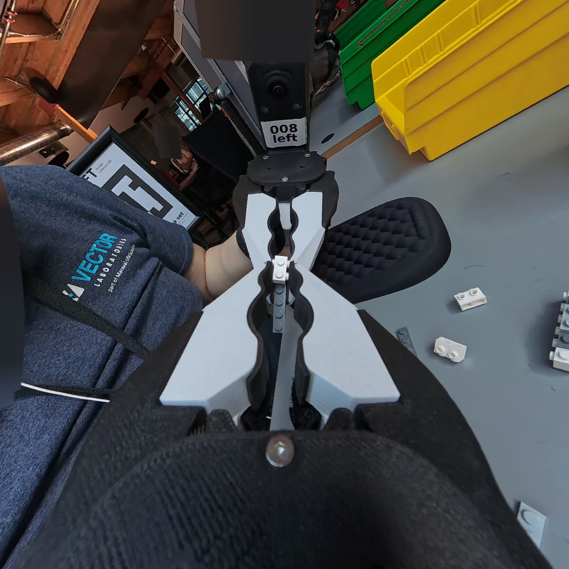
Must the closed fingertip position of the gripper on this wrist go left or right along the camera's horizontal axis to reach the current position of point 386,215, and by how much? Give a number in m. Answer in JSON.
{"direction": "right", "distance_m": 0.118}

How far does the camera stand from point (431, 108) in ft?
0.859

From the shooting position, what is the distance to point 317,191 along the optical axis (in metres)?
0.203

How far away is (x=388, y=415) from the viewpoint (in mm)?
60

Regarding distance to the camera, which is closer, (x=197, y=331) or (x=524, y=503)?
(x=197, y=331)

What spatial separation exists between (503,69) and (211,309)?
360 millimetres

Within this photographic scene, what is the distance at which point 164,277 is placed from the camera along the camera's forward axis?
30.1cm

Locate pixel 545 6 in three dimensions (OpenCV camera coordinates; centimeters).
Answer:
(22.1, -23.6, 20.3)

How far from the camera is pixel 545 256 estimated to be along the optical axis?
0.557 ft

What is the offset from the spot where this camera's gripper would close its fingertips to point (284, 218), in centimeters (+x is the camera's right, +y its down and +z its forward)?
(0.1, -5.0, 7.5)

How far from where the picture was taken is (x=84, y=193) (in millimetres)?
278

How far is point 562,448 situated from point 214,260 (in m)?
0.410

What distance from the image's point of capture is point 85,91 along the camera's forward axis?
429.9cm

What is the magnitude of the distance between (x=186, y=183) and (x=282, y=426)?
2957 millimetres

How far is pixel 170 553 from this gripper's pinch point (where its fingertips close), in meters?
0.129

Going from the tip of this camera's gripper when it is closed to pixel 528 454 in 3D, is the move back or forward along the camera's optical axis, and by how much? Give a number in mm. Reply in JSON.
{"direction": "back", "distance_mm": 31}

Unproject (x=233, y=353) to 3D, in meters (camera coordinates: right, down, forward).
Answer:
(-0.016, 0.022, 0.077)

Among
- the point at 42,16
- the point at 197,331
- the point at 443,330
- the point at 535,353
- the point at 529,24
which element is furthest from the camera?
the point at 42,16

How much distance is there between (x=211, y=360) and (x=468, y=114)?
0.366 meters

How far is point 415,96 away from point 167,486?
1.164 ft

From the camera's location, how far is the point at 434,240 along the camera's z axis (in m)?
0.215

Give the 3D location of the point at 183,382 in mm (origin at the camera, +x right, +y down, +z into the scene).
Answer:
(-29, 28, 68)

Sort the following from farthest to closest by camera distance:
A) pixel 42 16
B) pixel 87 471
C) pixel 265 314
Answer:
pixel 42 16 > pixel 265 314 > pixel 87 471

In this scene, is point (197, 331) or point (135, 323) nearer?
point (197, 331)

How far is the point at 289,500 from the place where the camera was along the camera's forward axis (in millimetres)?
43

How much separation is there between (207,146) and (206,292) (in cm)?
92.5

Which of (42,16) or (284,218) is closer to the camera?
(284,218)
